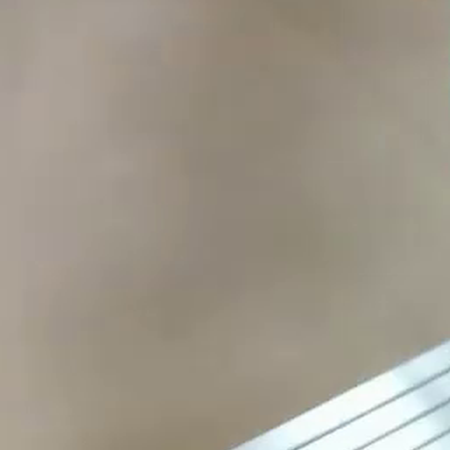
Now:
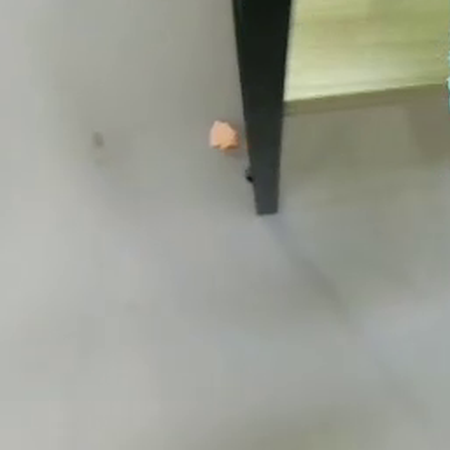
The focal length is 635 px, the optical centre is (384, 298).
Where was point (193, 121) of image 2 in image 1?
out of view
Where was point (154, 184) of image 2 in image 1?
out of view
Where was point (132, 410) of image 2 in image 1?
[33, 2]
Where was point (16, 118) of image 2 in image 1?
out of view
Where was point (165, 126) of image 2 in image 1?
out of view
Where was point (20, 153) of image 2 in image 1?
out of view
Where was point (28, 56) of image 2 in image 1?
out of view
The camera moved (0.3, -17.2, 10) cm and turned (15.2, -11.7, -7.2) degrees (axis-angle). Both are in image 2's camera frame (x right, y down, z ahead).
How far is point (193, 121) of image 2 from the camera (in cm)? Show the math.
Same point in image 1: out of view, so can't triangulate
Depth by eye ≈ 33.8 cm
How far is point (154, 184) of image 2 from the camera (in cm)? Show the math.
Same point in image 1: out of view, so can't triangulate
Depth by eye ≈ 32.5 cm
